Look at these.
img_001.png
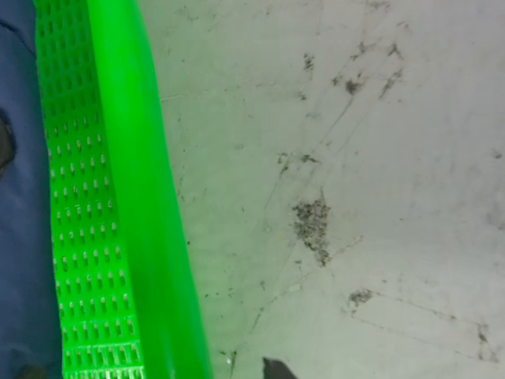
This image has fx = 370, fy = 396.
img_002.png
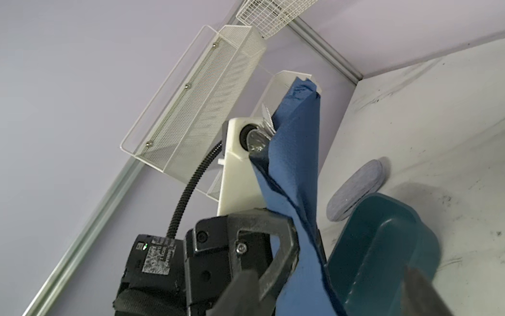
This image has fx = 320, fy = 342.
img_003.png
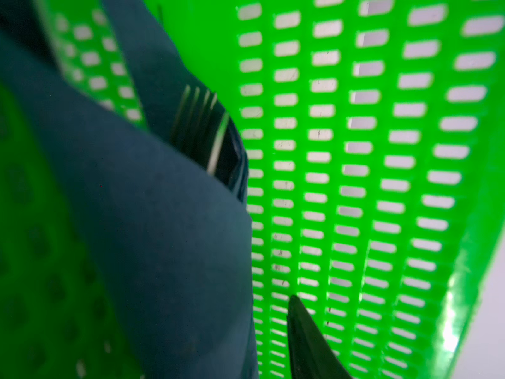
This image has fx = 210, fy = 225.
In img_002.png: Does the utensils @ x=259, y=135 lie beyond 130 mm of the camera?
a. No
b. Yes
b
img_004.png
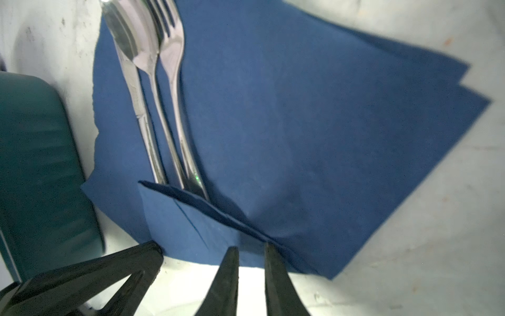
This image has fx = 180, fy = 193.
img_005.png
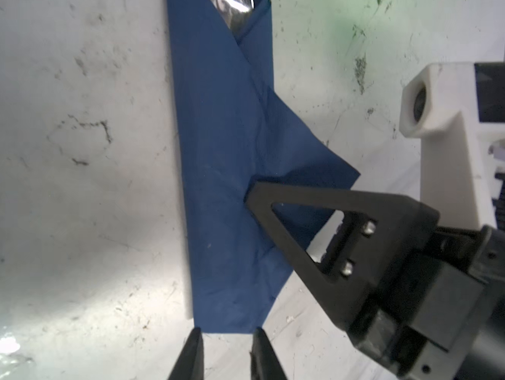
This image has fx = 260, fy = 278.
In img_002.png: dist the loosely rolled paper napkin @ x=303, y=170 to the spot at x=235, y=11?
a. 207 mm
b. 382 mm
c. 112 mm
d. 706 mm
d
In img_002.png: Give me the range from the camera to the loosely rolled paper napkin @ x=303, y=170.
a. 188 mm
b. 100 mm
a
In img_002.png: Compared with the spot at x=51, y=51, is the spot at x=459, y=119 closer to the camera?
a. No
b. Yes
b
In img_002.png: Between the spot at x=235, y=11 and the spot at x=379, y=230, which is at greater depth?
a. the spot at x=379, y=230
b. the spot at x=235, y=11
b
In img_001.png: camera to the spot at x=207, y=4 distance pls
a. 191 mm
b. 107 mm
a
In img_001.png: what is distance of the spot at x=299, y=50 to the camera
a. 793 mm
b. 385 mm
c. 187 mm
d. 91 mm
c
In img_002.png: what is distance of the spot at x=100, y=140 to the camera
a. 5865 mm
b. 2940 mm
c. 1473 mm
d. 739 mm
d
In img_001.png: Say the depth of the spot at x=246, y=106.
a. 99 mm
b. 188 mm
b
